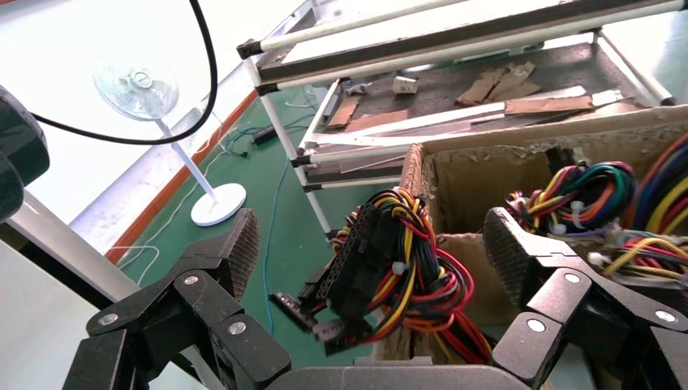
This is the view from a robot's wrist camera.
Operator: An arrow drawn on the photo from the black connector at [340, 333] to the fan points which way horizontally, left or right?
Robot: Left.
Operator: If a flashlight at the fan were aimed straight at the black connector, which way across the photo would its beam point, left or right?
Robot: Right.
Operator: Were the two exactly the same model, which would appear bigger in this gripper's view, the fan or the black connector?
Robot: The black connector.
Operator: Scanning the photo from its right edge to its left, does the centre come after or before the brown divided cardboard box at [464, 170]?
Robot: After.
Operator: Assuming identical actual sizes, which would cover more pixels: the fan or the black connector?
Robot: The black connector.
